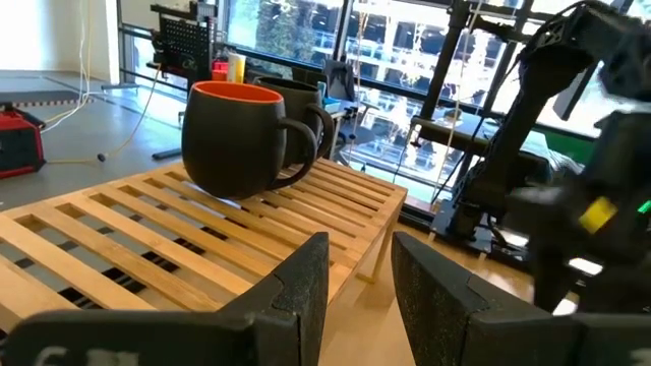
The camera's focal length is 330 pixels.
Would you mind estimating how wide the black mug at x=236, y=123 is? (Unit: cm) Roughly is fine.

About 13 cm, judging by the image.

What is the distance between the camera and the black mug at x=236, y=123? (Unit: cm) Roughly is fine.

It's 30 cm away.

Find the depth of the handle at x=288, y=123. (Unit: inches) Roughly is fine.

It's 13 in away.

